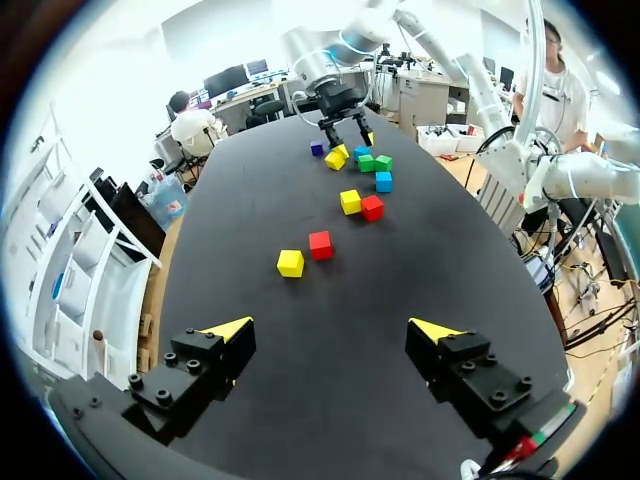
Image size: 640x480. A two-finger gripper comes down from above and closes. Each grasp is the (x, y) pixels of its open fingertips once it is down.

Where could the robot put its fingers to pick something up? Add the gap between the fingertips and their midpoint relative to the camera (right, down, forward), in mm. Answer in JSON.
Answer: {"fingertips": [[271, 263], [317, 266]], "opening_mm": 76, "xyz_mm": [-56, 31, 322]}

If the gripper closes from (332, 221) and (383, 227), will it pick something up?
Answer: No

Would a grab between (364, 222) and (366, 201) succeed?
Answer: Yes

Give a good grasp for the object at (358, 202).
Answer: [[337, 207], [385, 213]]

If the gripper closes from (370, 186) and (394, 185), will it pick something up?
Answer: Yes

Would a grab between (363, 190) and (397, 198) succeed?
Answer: No

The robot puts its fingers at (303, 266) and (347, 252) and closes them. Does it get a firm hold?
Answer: No

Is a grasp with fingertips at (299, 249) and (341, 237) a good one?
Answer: Yes

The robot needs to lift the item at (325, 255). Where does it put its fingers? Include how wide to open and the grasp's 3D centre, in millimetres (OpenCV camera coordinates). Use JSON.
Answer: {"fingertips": [[305, 252], [337, 245]], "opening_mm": 52, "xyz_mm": [-13, 6, 334]}

